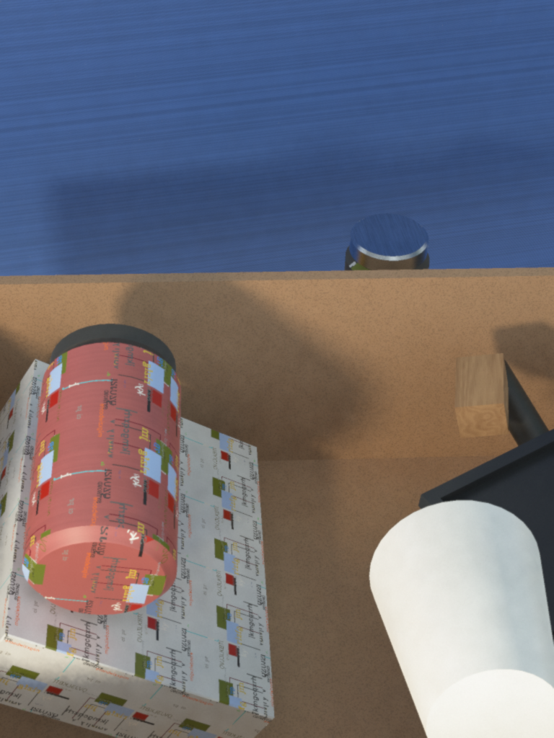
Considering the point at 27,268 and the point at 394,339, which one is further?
the point at 27,268

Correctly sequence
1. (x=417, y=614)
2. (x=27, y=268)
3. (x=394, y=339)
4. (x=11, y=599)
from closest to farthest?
(x=417, y=614)
(x=11, y=599)
(x=394, y=339)
(x=27, y=268)

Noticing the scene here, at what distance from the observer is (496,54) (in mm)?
1138

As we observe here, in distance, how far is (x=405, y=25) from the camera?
1098 mm

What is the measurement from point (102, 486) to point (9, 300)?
0.225 meters

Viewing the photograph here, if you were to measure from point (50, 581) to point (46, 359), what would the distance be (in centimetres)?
24.0

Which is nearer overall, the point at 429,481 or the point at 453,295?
the point at 453,295

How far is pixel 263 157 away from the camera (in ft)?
3.754

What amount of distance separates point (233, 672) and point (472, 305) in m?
0.298

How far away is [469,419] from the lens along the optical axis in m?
0.874

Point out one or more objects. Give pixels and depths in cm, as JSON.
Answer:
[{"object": "cup", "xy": [469, 620], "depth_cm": 65.8}]

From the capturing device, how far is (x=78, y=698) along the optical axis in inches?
30.64

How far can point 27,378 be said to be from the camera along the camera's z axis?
90.3 cm

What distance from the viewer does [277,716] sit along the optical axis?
862 millimetres

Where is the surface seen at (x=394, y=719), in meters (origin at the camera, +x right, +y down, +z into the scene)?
(0.072, 0.215, 0.862)

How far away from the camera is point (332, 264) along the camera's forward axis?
1237 mm

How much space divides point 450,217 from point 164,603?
1.789 ft

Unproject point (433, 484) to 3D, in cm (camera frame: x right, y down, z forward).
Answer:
(11.3, 8.3, 101.3)
